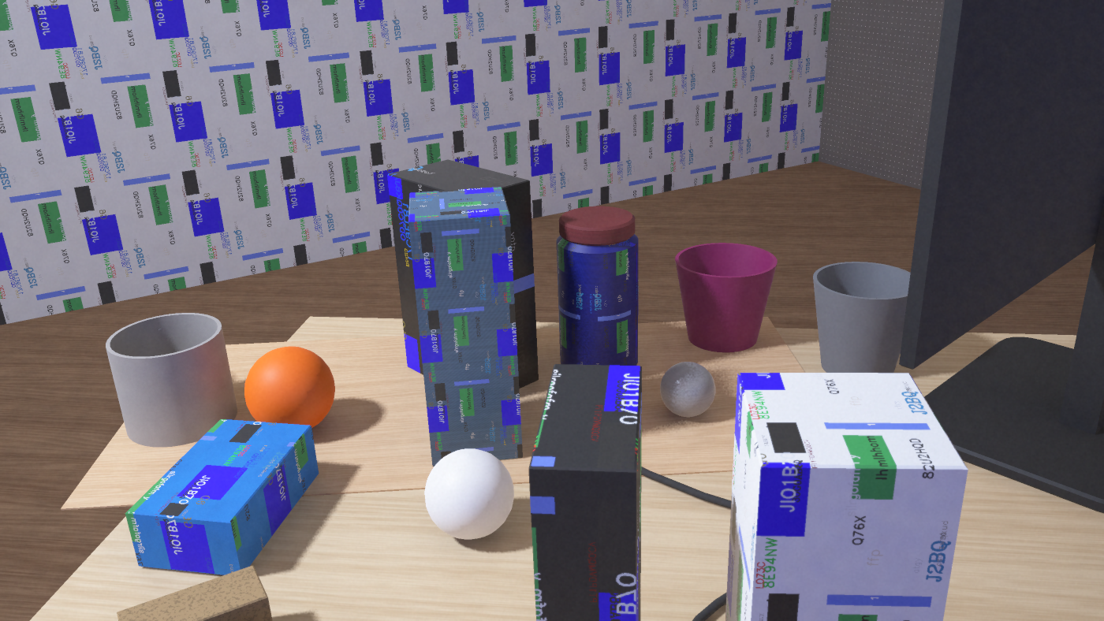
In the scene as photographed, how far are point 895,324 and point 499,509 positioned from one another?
14.46 inches

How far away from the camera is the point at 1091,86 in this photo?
0.55m

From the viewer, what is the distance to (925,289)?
0.46 metres

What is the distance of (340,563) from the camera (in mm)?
583

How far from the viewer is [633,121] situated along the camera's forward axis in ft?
12.72

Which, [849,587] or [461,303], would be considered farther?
[461,303]

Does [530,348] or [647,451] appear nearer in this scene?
[647,451]

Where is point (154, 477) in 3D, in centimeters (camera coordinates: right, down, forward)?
(-28.7, 12.1, 67.8)

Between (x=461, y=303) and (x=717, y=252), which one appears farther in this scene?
(x=717, y=252)

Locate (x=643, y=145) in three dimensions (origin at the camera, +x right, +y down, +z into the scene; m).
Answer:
(0.383, -0.695, 3.940)

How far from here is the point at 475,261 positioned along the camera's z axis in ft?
2.04

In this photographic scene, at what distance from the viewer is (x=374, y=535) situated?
1.992ft

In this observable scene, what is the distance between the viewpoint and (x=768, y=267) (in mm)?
840

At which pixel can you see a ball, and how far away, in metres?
(688, 389), 0.707 metres

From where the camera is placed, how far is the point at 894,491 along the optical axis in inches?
11.85

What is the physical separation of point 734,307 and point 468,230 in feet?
0.96

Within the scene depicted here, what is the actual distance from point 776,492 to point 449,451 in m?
0.40

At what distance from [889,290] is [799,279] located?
235.0 cm
